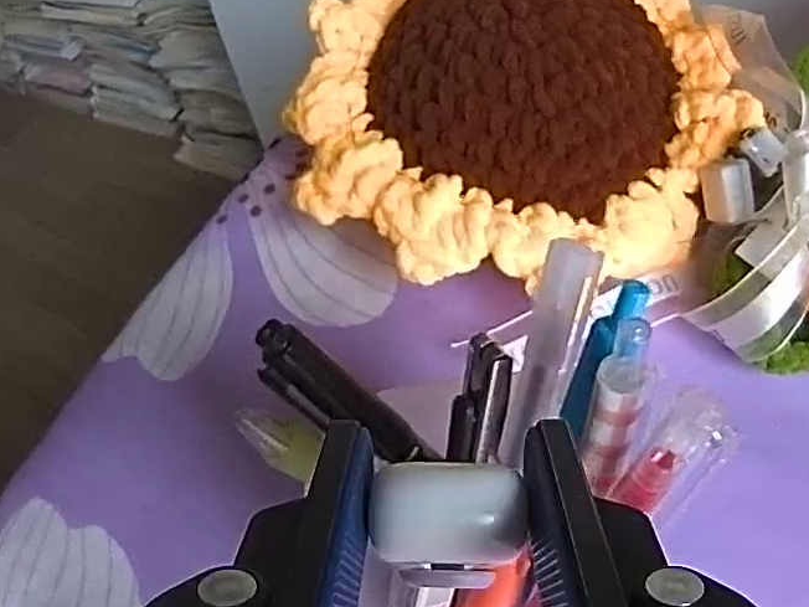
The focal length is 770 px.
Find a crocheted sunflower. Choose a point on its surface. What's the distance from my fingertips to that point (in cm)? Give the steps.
Where the fingertips would meet: at (453, 456), depth ≈ 12.9 cm
Crocheted sunflower: at (485, 106), depth ≈ 28.3 cm
Forward = object depth − fingertip depth = 28.3 − 12.9 = 15.4 cm
Right of the fingertips ≈ 1.3 cm
Down from the fingertips ≈ -8.9 cm
Straight-line distance = √(forward² + right² + down²) = √(15.4² + 1.3² + (-8.9)²) = 17.8 cm
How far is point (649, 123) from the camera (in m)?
0.293
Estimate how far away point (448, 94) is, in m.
0.287
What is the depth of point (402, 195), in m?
0.283
